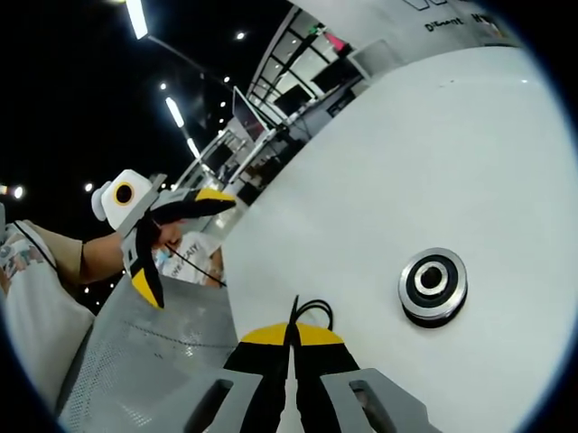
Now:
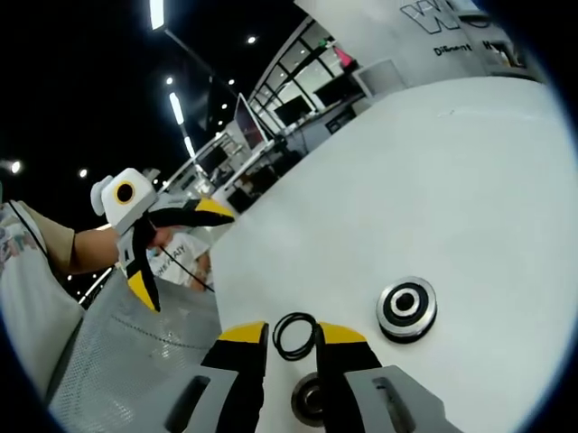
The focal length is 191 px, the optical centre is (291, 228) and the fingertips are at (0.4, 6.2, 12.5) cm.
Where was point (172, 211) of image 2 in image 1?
[174, 205]
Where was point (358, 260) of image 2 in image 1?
[374, 236]
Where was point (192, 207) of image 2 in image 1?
[193, 198]
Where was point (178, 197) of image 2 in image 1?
[179, 191]
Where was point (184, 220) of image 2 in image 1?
[187, 213]
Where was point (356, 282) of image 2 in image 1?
[373, 261]
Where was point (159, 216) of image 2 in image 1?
[161, 214]
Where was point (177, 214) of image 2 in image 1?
[178, 207]
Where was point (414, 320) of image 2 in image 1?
[443, 299]
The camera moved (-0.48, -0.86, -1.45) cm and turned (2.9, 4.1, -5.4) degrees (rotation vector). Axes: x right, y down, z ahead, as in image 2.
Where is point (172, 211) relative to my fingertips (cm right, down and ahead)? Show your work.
In image 1: (174, 205)
Lens distortion: significant, but it mostly cancels in the depth
With the camera's turn undone = (174, 205) rotated by (-2.9, -4.1, 5.4) degrees = (158, 202)
Parallax in x = 158 - 172 = -14 px
Pixels from centre = 158 - 291 = -133 px
Depth = (focal length * move right - pixels from centre * move ahead) / parallax = (191 * (-0.48) - (-133) * (-1.45)) / (-14) = (-91.68 - 192.85) / (-14) = -284.53 / (-14) = 20.3 cm
Right of the camera ~ -14.6 cm
Down from the camera ~ -2.2 cm
Offset = (right, down, depth) - fingertips = (-14.6, -2.2, 20.3) - (0.4, 6.2, 12.5) = (-15.0, -8.4, 7.8) cm
Would the fingertips close on that exact spot? no
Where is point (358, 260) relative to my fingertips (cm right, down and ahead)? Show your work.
In image 1: (374, 236)
Lens distortion: small
With the camera's turn undone = (374, 236) rotated by (-2.9, -4.1, 5.4) degrees = (357, 252)
Parallax in y = 252 - 260 = -8 px, too small to triangulate
Depth ~ 18.0 cm
Right of the camera ~ 6.7 cm
Down from the camera ~ 3.1 cm
Offset = (right, down, depth) - fingertips = (6.7, 3.1, 18.0) - (0.4, 6.2, 12.5) = (6.3, -3.1, 5.5) cm
Would the fingertips close on that exact spot? no
